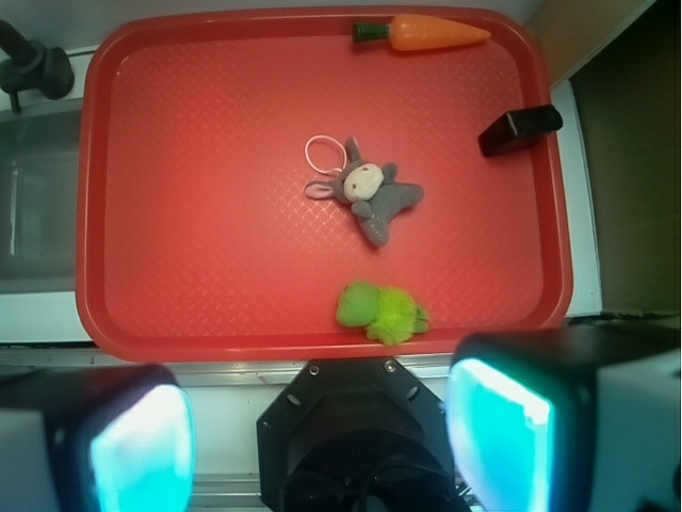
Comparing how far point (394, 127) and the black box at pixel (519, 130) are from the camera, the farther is point (394, 127).
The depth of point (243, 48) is 12.4 inches.
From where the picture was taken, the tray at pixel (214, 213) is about 11.8 inches away.
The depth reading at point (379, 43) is 12.5 inches.
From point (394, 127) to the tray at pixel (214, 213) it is 6.9 inches.
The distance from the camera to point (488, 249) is 11.9 inches.
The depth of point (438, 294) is 11.7 inches.
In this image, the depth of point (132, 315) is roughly 11.5 inches.
